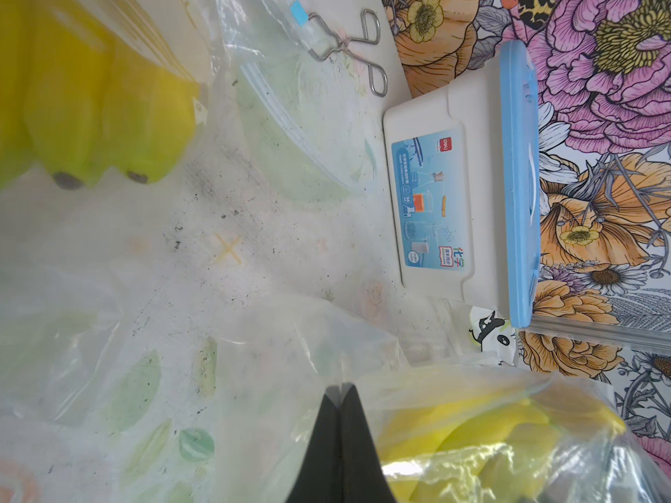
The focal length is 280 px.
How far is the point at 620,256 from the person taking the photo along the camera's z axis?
0.611m

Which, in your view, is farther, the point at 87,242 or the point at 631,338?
the point at 631,338

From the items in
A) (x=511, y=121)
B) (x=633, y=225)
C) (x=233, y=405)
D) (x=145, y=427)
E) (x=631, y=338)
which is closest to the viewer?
(x=145, y=427)

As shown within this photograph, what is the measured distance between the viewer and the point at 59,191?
158mm

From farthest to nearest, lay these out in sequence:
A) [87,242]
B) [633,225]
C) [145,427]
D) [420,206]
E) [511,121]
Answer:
1. [633,225]
2. [420,206]
3. [511,121]
4. [145,427]
5. [87,242]

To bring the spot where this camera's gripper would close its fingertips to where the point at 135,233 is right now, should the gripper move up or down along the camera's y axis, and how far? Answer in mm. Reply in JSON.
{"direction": "up", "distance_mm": 59}

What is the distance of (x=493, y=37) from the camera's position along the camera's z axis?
43.2 cm

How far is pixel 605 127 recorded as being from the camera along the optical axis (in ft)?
1.503

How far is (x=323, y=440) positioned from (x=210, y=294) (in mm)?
182

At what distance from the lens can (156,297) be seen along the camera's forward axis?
0.197m

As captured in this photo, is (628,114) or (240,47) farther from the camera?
(628,114)

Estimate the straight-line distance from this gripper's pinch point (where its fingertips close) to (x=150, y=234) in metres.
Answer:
0.170

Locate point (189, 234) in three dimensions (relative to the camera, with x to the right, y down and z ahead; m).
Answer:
(-0.108, -0.012, 0.212)

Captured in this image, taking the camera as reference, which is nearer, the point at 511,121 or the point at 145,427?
the point at 145,427

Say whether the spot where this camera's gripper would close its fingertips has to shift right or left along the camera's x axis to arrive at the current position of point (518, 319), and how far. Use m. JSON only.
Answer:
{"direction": "right", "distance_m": 0.230}

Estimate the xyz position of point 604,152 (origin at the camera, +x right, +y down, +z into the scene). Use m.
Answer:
(0.479, -0.165, 0.485)

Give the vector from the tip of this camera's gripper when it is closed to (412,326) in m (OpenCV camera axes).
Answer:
(0.140, 0.081, 0.424)

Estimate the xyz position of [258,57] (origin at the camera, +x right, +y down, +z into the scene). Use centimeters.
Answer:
(-7.0, -16.8, 25.8)

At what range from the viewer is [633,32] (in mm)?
369

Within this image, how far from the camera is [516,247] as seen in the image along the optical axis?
0.331 meters

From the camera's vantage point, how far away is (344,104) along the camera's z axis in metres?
0.356

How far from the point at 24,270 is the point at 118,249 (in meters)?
0.041

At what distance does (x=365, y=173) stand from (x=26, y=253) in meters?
0.331

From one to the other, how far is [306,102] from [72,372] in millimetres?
284

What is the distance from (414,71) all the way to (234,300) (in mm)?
499

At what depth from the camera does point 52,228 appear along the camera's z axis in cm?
15.6

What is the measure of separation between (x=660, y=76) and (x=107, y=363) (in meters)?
0.709
